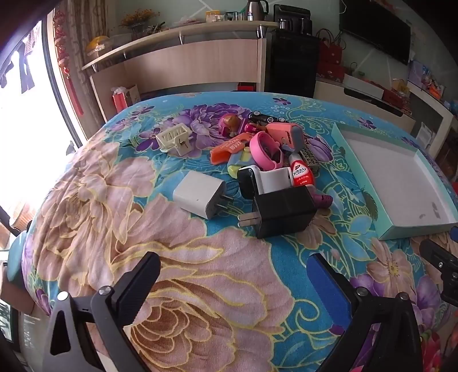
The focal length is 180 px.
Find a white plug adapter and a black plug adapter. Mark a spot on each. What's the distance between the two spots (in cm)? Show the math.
White plug adapter: pixel (199, 193), depth: about 17.0 cm
Black plug adapter: pixel (286, 211), depth: about 13.8 cm
Gap across the image: about 7.8 cm
Depth gap = 17.0 - 13.8 = 3.2 cm
Straight-line distance = sqrt(gap across the image^2 + depth gap^2) = sqrt(7.8^2 + 3.2^2) = 8.4 cm
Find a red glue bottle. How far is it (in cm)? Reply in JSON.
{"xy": [302, 174], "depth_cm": 19.1}
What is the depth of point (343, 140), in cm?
23.5
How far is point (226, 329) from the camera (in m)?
0.113
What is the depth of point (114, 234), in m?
0.167
